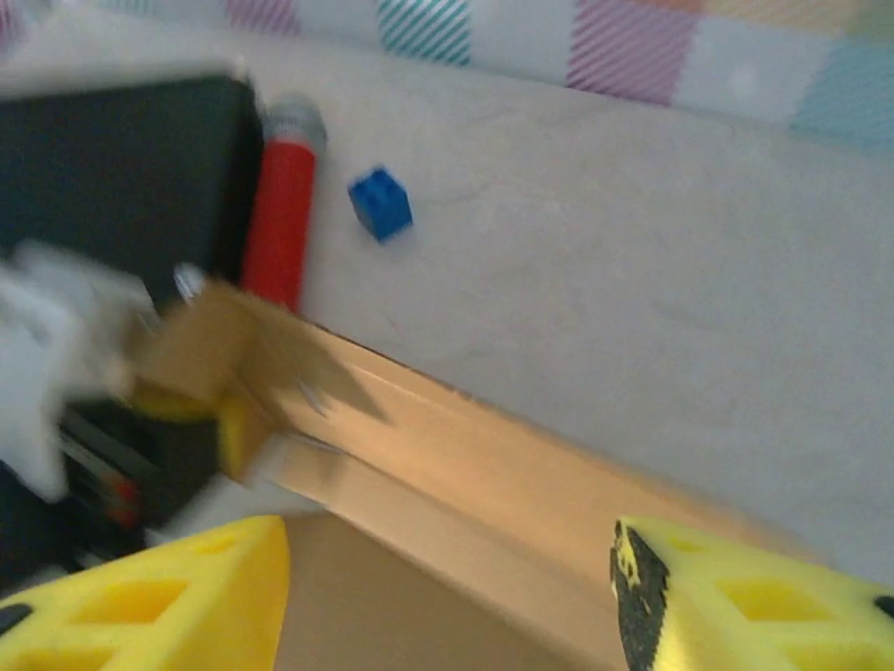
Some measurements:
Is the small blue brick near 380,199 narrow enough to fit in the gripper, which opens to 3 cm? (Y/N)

N.

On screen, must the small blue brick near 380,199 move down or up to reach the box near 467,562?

down

